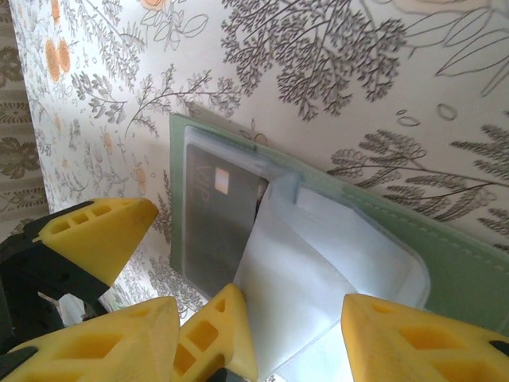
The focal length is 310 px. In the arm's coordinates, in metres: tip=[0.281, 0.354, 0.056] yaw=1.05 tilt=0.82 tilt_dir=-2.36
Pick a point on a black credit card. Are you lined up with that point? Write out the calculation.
Black credit card: pixel (223, 191)
Spot straight below the gripper: (301, 284)
Error right in the image ≈ -0.052 m
Error up in the image ≈ 0.022 m
Image right, in the arm's axes = (cos(yaw), sin(yaw)) = (cos(1.05), sin(1.05)) = (0.498, 0.867)
Image up, in the arm's axes = (-sin(yaw), cos(yaw)) = (-0.867, 0.498)
Move = error right × image right + error up × image up = -0.052 × (0.498, 0.867) + 0.022 × (-0.867, 0.498) = (-0.045, -0.034) m
Goal = tip + move = (0.281, 0.354) + (-0.045, -0.034) = (0.236, 0.320) m
Length of the move = √((-0.045)² + (-0.034)²) = 0.056 m
Lined up (within 0.02 m)? 0.056 ≥ 0.02, so no
